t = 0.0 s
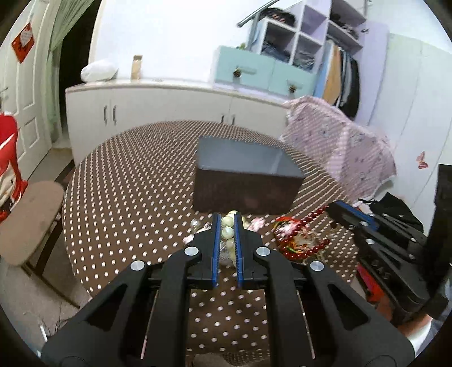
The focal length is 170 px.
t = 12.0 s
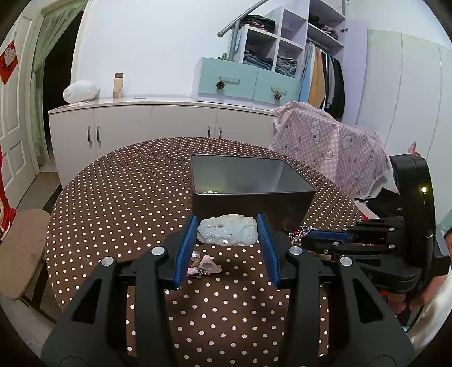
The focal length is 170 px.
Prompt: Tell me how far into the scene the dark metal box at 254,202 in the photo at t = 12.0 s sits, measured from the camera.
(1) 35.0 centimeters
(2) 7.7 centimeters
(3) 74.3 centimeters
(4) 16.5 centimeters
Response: 4

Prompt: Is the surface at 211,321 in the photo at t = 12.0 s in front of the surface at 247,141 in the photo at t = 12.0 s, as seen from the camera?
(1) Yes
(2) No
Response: 1

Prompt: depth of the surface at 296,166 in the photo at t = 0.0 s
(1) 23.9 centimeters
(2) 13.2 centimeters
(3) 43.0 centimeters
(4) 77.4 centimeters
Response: 1

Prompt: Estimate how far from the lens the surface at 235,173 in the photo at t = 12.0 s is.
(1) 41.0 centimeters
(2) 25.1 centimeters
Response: 2

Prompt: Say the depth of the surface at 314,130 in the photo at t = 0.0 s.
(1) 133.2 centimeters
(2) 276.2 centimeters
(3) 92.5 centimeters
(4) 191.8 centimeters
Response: 3

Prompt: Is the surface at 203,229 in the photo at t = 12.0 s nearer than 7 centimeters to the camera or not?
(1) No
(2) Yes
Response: 1

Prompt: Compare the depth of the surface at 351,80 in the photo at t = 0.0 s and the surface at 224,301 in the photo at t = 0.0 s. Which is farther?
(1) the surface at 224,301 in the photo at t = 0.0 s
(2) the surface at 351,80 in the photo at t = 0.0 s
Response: 2

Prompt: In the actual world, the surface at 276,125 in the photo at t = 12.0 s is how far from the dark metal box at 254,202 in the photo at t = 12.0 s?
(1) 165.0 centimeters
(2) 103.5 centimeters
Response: 2

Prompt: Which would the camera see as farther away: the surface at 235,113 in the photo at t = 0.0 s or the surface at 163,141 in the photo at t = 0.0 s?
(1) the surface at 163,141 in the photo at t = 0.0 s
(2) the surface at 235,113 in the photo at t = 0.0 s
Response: 2

